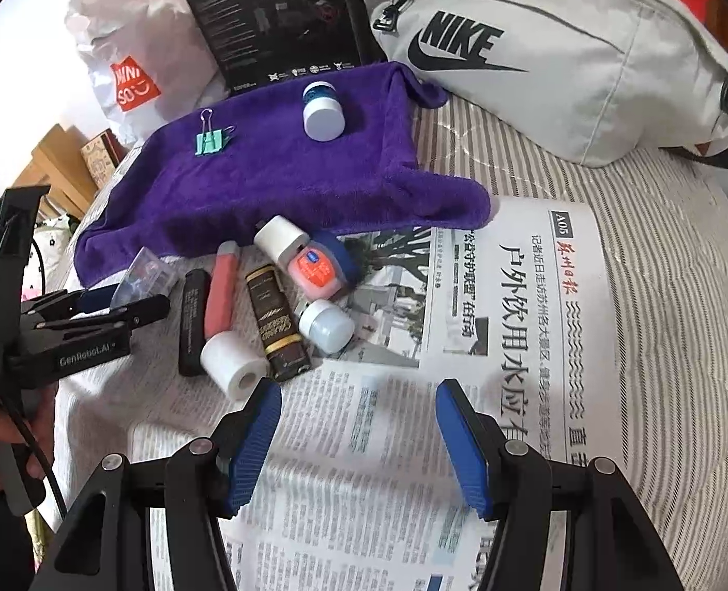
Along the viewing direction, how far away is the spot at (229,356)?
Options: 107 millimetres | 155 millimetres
155 millimetres

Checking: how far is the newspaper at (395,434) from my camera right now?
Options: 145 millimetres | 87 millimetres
145 millimetres

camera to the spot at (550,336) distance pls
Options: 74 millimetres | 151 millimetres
151 millimetres

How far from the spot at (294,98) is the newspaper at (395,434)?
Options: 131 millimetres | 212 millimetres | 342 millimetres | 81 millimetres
342 millimetres

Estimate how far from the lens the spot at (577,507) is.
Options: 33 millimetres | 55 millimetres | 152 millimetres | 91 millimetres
55 millimetres

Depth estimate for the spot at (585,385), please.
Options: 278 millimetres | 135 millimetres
135 millimetres

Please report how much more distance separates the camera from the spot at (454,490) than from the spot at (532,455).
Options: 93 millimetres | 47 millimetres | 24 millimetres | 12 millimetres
47 millimetres

